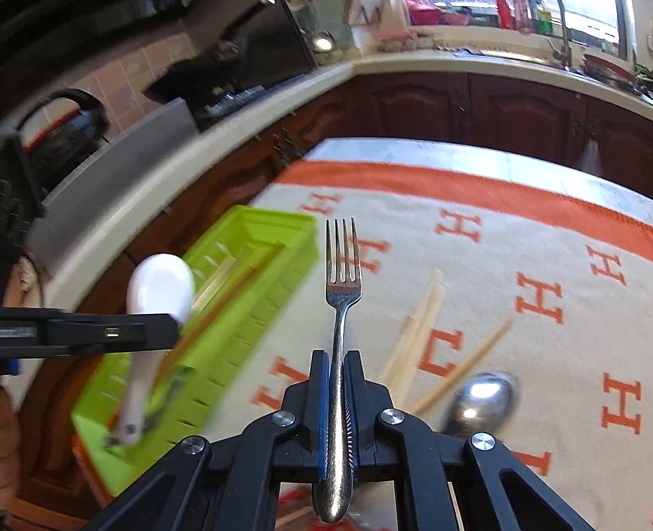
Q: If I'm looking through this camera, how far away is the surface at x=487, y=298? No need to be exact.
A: Roughly 22 cm.
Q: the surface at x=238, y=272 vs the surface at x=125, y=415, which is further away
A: The surface at x=238, y=272.
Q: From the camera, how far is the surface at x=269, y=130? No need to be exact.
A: Roughly 56 cm.
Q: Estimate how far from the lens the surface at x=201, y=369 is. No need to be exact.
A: Roughly 19 cm.
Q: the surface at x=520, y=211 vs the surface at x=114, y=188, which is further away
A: The surface at x=114, y=188.
